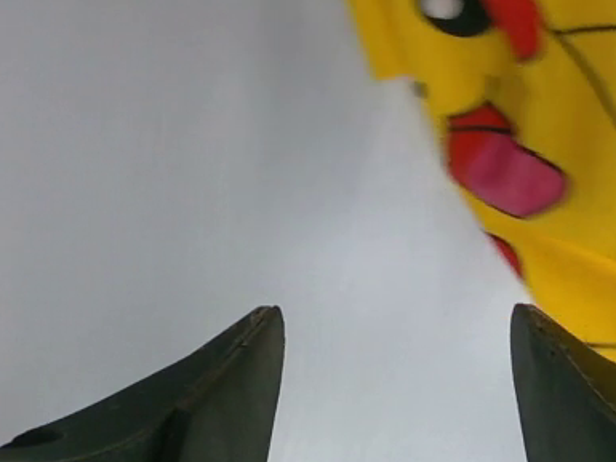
> How much distance separates the camera from point (341, 29)?
1. 0.220 m
2. 0.140 m
1.
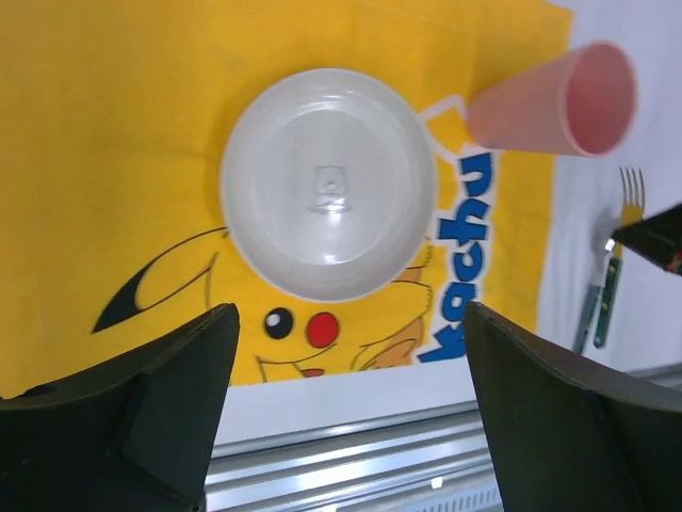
> How much distance separates the camera from point (594, 292)?
1. 0.553 m
2. 0.369 m
1.
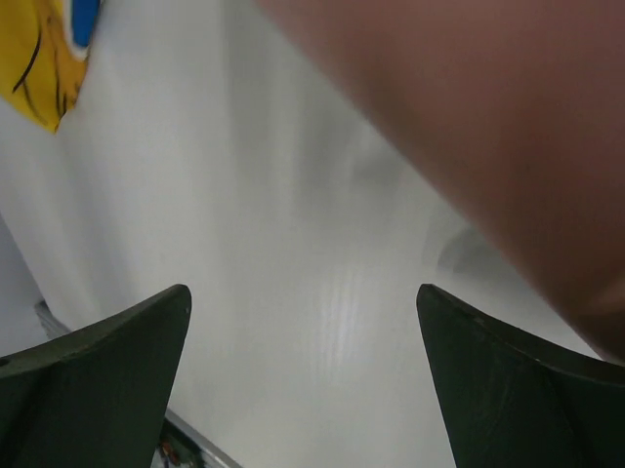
> How much distance separates the camera from point (114, 125)?
1. 0.237 m
2. 0.140 m
1.
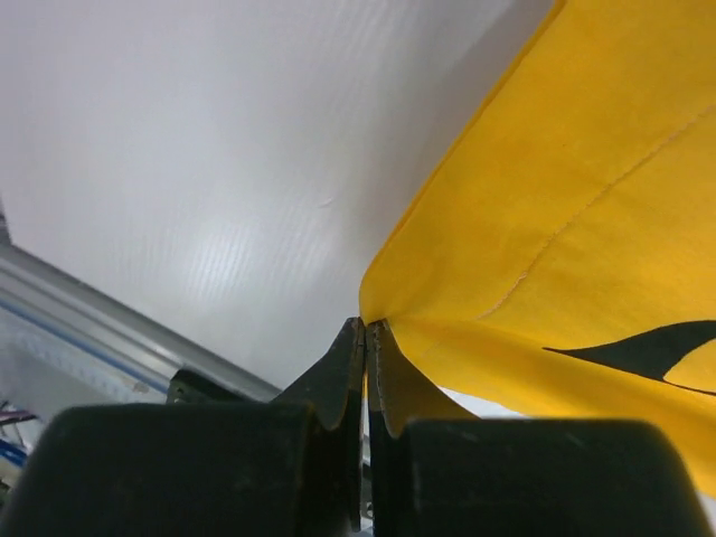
> How much distance separates the camera from point (304, 100)?
1. 0.263 m
2. 0.153 m
2.
